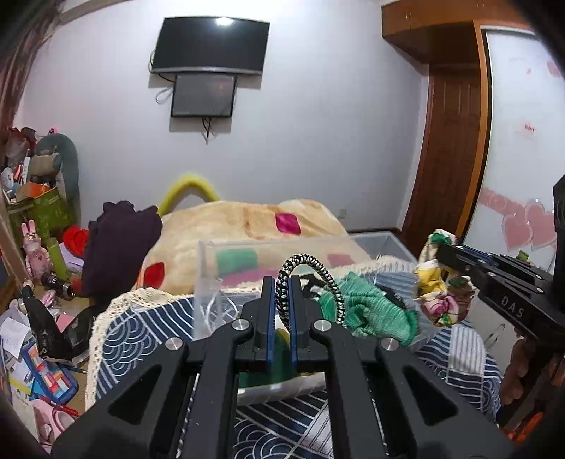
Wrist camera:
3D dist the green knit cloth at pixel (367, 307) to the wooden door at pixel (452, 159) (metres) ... 2.08
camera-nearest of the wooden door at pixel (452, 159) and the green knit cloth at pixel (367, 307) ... green knit cloth
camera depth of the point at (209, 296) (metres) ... 0.20
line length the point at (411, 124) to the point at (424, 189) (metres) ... 0.68
